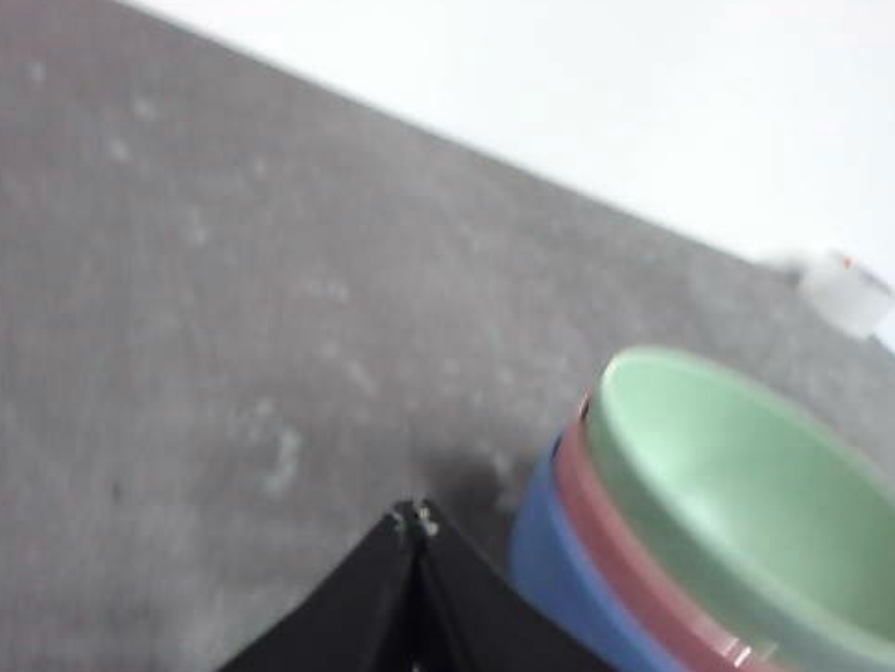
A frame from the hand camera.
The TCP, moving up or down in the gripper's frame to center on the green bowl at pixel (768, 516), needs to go 12.0 cm down.
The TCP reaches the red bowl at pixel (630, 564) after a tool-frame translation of 6.5 cm right, 7.4 cm down and 9.9 cm forward.
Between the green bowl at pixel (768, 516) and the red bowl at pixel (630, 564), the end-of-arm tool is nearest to the red bowl.
